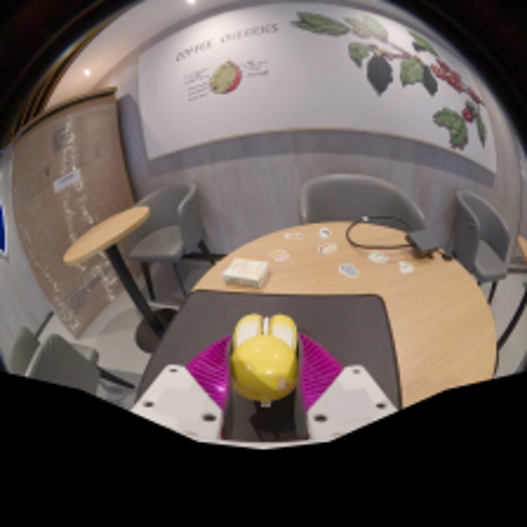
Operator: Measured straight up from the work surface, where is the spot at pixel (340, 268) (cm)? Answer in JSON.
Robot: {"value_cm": 0.0}
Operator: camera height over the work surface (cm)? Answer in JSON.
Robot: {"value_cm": 21.2}
